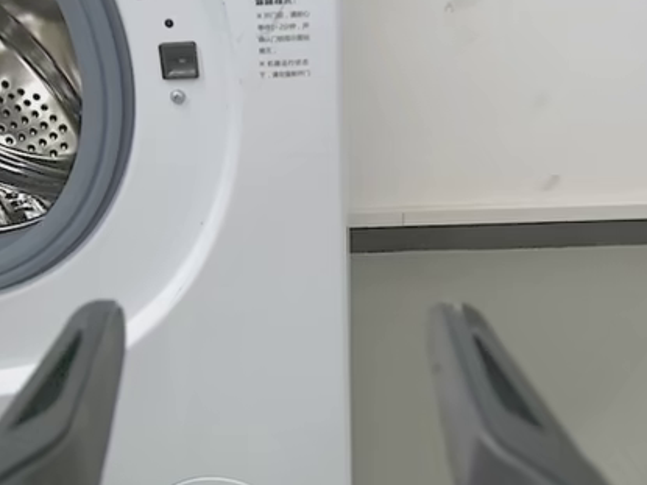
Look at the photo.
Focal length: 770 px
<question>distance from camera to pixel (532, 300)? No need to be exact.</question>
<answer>Depth: 107 centimeters.</answer>
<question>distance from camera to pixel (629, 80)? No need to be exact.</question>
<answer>Depth: 107 centimeters.</answer>
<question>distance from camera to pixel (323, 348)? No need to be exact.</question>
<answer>Depth: 55 centimeters.</answer>
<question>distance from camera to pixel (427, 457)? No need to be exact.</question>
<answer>Depth: 83 centimeters.</answer>
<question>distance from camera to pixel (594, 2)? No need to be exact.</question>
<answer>Depth: 102 centimeters.</answer>
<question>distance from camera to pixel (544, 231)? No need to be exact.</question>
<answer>Depth: 117 centimeters.</answer>
